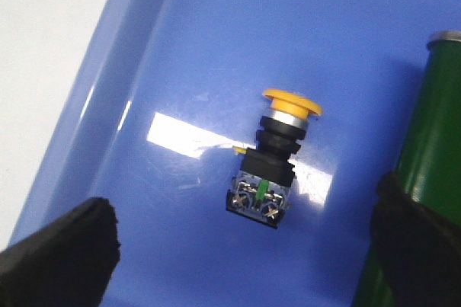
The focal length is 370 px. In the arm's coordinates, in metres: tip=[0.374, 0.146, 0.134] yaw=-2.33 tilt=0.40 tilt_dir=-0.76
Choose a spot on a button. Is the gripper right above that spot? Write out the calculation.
Button: at (274, 155)
Going straight down, the gripper lands at: (238, 200)
Error right in the image ≈ 0.020 m
Error up in the image ≈ 0.026 m
Image right, in the arm's axes = (cos(yaw), sin(yaw)) = (cos(-2.33), sin(-2.33)) = (-0.688, -0.725)
Image up, in the arm's axes = (-sin(yaw), cos(yaw)) = (0.725, -0.688)
Move = error right · image right + error up · image up = 0.020 · (-0.688, -0.725) + 0.026 · (0.725, -0.688) = (0.005, -0.032) m
Goal = tip + move = (0.374, 0.146) + (0.005, -0.032) = (0.379, 0.114) m
Length of the move = √(0.005² + (-0.032)²) = 0.032 m
Lined up (within 0.02 m)? 0.032 ≥ 0.02, so no
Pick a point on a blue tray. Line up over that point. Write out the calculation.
Blue tray: at (190, 43)
Going straight down, the gripper lands at: (238, 200)
Error right in the image ≈ -0.034 m
Error up in the image ≈ 0.097 m
Image right, in the arm's axes = (cos(yaw), sin(yaw)) = (cos(-2.33), sin(-2.33)) = (-0.688, -0.725)
Image up, in the arm's axes = (-sin(yaw), cos(yaw)) = (0.725, -0.688)
Move = error right · image right + error up · image up = -0.034 · (-0.688, -0.725) + 0.097 · (0.725, -0.688) = (0.094, -0.042) m
Goal = tip + move = (0.374, 0.146) + (0.094, -0.042) = (0.468, 0.104) m
Length of the move = √(0.094² + (-0.042)²) = 0.103 m
Lined up already (within 0.02 m)? 0.103 ≥ 0.02, so no
